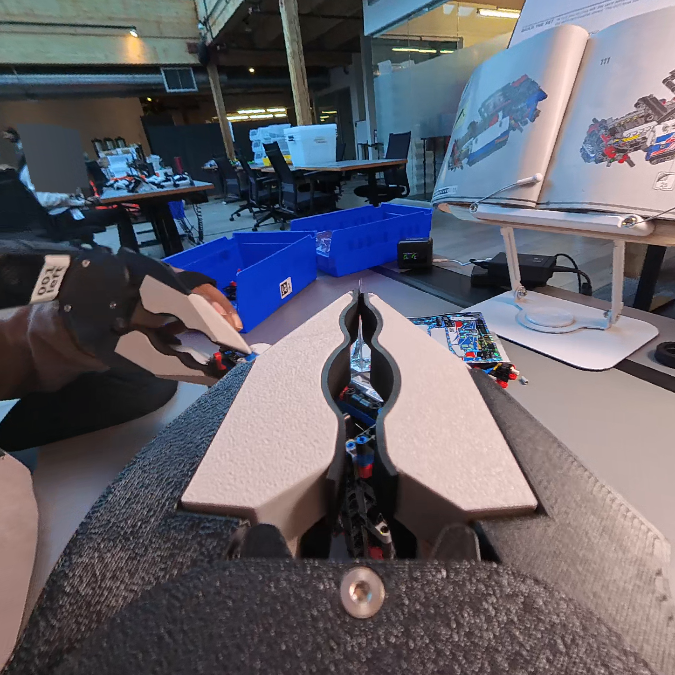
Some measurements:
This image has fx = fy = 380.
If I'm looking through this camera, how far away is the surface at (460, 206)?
It's about 21.2 inches away.
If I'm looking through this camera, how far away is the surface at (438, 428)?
It's about 3.0 inches away.
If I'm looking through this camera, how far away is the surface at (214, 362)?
It's about 11.9 inches away.
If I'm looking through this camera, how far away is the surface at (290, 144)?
It's about 182.1 inches away.
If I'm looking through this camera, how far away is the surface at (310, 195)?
It's about 149.9 inches away.
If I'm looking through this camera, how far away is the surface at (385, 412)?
It's about 3.2 inches away.
